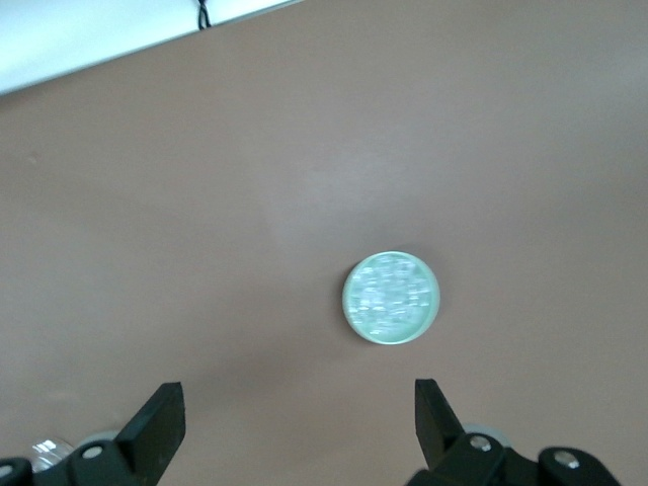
Distance, pixel [434, 363] to pixel [305, 259]?
A) 13 cm B) 27 cm
B
Checking: how far is pixel [305, 259] from my camera right now?
A) 33 cm B) 60 cm C) 110 cm D) 200 cm
B
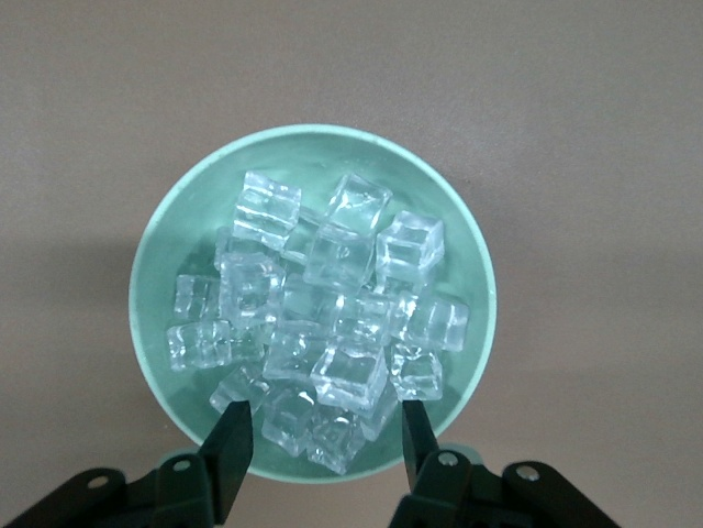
Distance, pixel [419, 327] to pixel [24, 157]?
A) 20 cm B) 10 cm C) 5 cm
A
Checking: how far is pixel [155, 125] from my camera right now?
A) 11 cm B) 20 cm
B
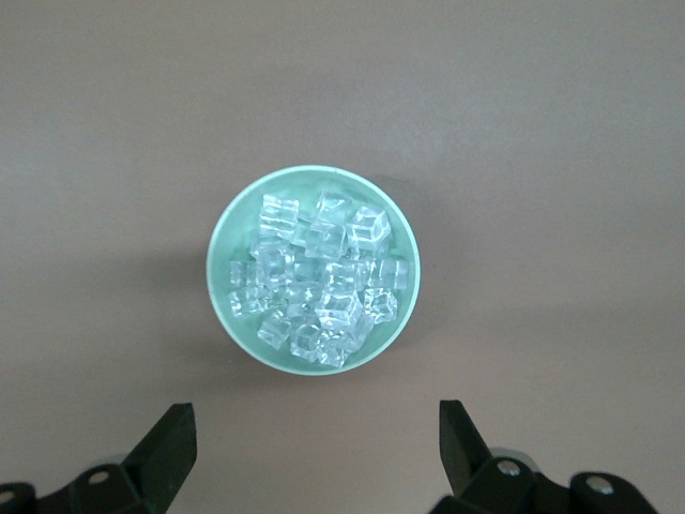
Distance, pixel [647, 371] to pixel [500, 322]?
A) 28 cm B) 13 cm C) 8 cm D) 19 cm
B
Checking: how far is pixel [542, 321] from my camera right now?
A) 128 cm B) 16 cm C) 32 cm D) 64 cm
C
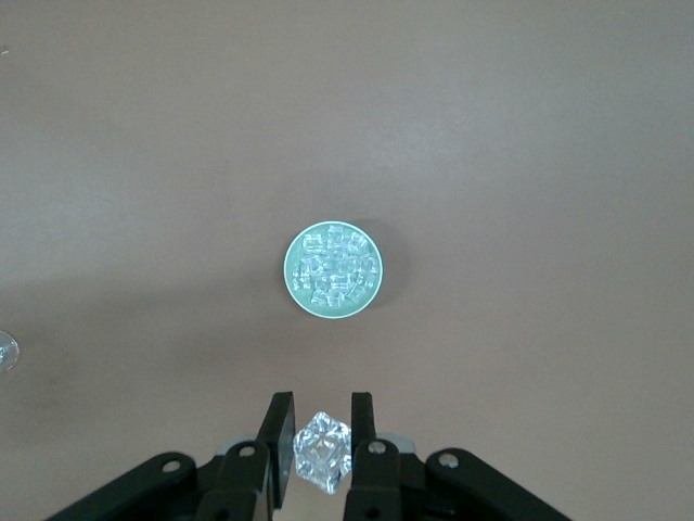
Distance, pixel [181, 315] to pixel [332, 138]?
A) 35 cm B) 22 cm
A
Checking: how far is pixel [181, 315] from my camera right now?
A) 42 cm B) 98 cm C) 64 cm
C
